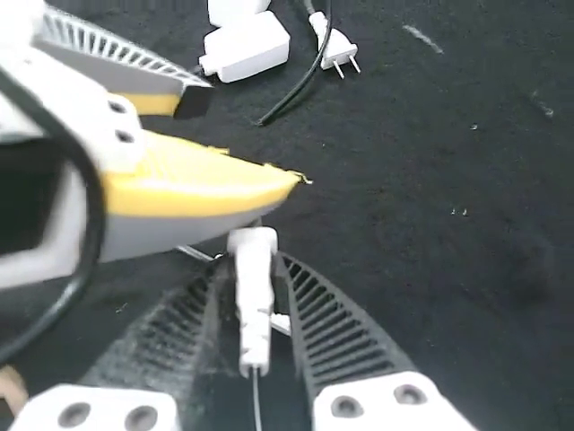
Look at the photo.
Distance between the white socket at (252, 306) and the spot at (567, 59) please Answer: Around 309 mm
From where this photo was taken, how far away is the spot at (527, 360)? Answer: Around 205 mm
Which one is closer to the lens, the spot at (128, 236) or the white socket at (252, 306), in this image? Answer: The spot at (128, 236)
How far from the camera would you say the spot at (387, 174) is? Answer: Around 244 mm
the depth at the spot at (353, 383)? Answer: Around 77 mm
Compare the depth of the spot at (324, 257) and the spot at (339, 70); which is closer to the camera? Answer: The spot at (324, 257)
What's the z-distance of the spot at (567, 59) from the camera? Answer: Around 291 mm
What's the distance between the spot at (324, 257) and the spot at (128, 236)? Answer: Around 148 mm
